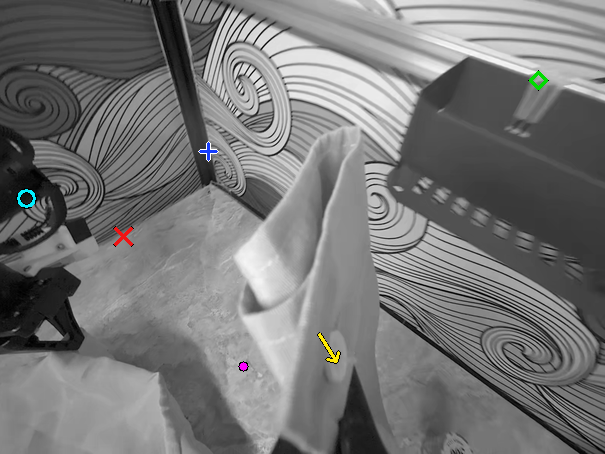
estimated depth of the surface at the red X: 0.55 meters
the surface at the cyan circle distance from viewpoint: 0.26 meters
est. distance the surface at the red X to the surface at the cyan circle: 0.31 meters
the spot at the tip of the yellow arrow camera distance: 0.07 meters
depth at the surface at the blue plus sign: 0.65 meters
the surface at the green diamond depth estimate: 0.17 meters
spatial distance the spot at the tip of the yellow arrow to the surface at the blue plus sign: 0.66 meters
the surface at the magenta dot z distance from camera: 0.40 meters
